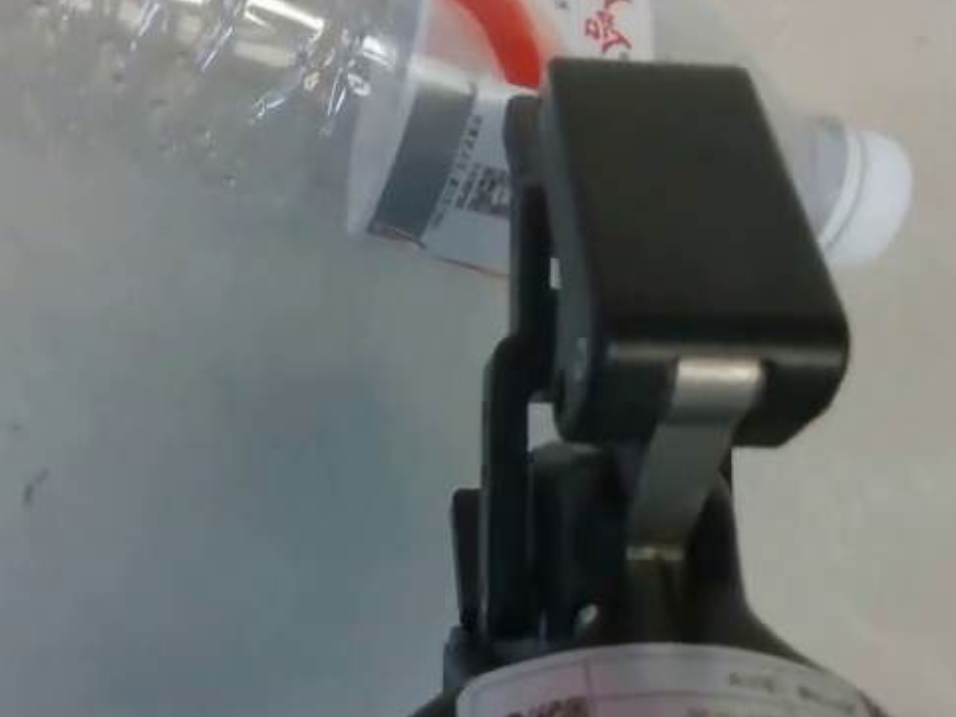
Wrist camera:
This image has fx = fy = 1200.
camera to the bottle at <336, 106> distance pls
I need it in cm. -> 23.7
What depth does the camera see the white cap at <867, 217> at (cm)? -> 27.3
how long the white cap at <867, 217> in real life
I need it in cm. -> 2.9
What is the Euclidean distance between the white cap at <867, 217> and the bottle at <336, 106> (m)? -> 0.124
